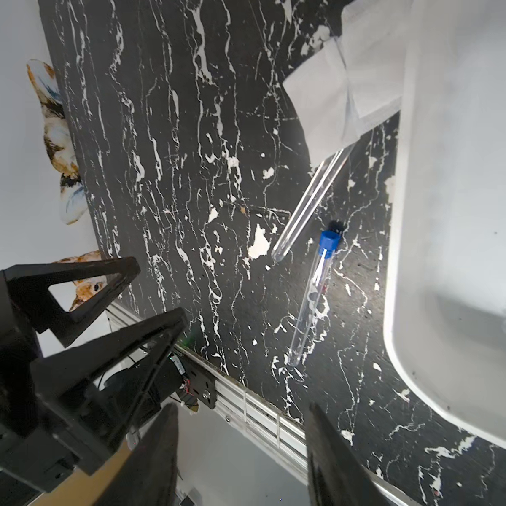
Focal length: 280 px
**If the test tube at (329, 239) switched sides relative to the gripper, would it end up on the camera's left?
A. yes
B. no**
A. yes

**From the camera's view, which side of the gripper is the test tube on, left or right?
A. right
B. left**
A. right

